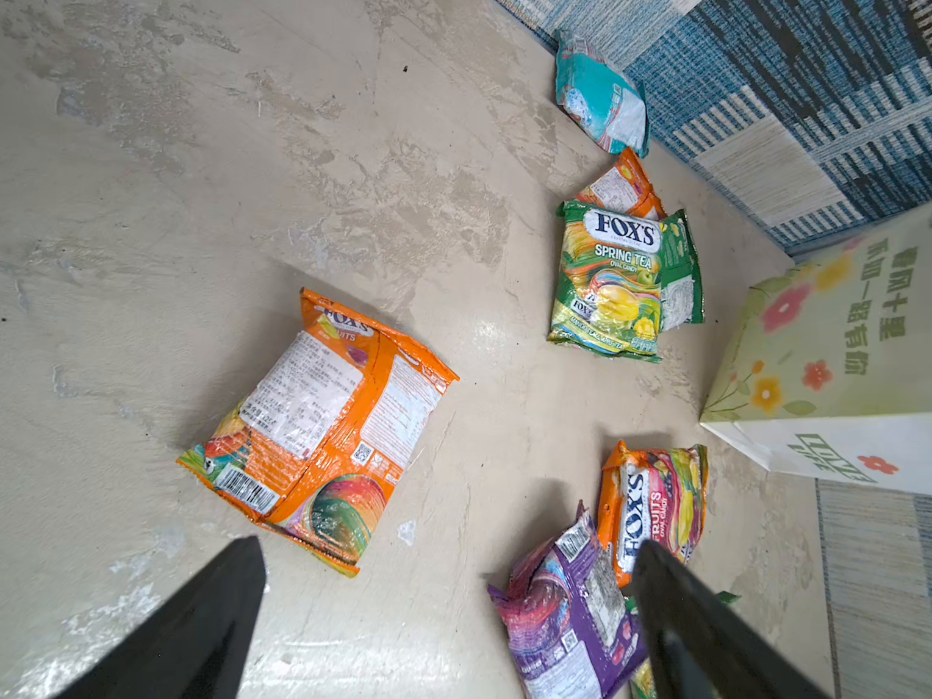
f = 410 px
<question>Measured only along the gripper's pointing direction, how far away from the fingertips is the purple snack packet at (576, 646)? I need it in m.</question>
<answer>0.119</answer>
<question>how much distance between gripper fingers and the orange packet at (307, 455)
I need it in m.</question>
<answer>0.176</answer>
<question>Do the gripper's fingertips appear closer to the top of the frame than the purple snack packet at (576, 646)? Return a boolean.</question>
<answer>True</answer>
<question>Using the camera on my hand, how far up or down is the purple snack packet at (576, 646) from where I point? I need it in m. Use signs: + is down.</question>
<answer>0.265</answer>
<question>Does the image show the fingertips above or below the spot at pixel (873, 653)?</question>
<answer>Above</answer>
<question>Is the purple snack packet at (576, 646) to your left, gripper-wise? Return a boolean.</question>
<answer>False</answer>
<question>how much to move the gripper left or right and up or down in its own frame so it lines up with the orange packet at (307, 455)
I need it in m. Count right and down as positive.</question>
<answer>[-0.086, 0.087]</answer>
